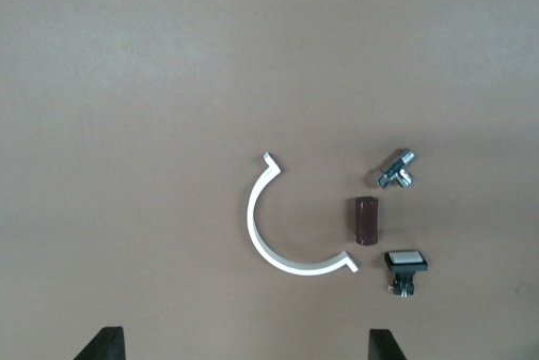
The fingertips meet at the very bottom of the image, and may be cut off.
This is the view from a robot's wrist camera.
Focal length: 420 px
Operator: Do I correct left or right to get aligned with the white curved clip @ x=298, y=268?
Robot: right
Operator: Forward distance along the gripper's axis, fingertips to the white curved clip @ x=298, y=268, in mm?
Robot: 402
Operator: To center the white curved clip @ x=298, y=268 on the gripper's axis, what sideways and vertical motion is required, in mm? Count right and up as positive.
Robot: [45, -74]
